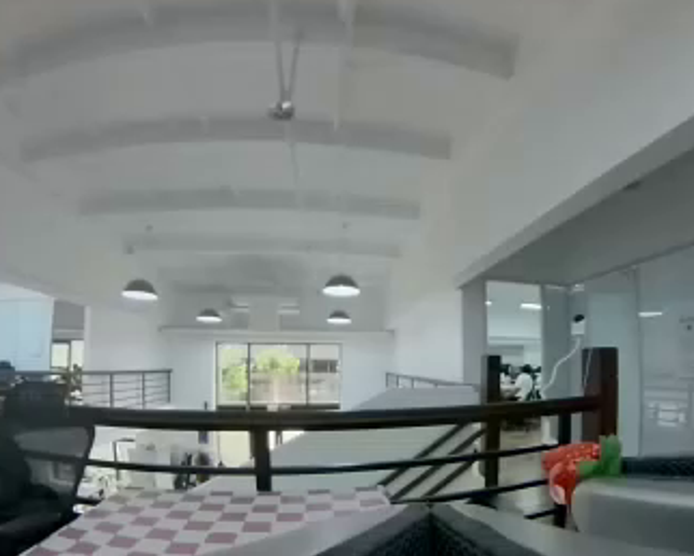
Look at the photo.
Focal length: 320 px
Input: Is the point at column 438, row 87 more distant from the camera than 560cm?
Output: no
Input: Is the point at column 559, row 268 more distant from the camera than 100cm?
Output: yes
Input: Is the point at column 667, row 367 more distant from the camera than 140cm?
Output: yes
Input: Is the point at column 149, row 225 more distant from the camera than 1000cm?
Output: no
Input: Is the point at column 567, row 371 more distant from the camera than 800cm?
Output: no
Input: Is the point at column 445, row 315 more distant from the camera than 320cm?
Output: yes
